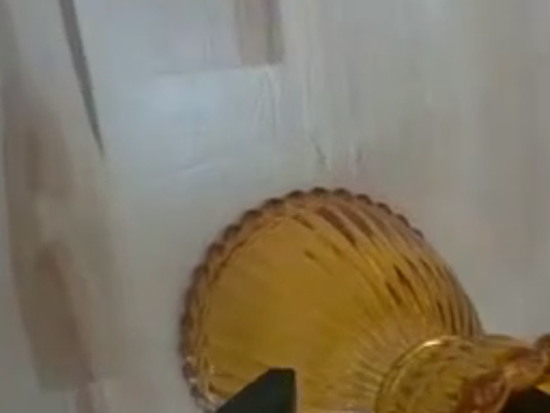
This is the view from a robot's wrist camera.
**Question:** When you look at this photo, can you tell me which of the two, the spot at x=18, y=140 or the spot at x=462, y=353, is positioned farther away from the camera that took it?
**Answer:** I'd go with the spot at x=18, y=140.

**Question:** Tell me the distance from the viewpoint to the amber holder near x=342, y=325. In cm, please.
**Answer:** Roughly 13.8 cm.

**Question:** Relative to the camera, is the spot at x=540, y=50 nearer than the spot at x=78, y=351?
**Answer:** no

**Question:** How much distance separates the camera from the spot at x=153, y=336, in cm?
**Answer:** The depth is 15.9 cm.

**Question:** Could you estimate how far the spot at x=512, y=351 is from the camera, in cm?
**Answer:** Roughly 9.6 cm from the viewpoint.

**Question:** From where this photo was taken, how far away is the spot at x=87, y=261, in cm?
**Answer:** I'd say 15.4 cm.

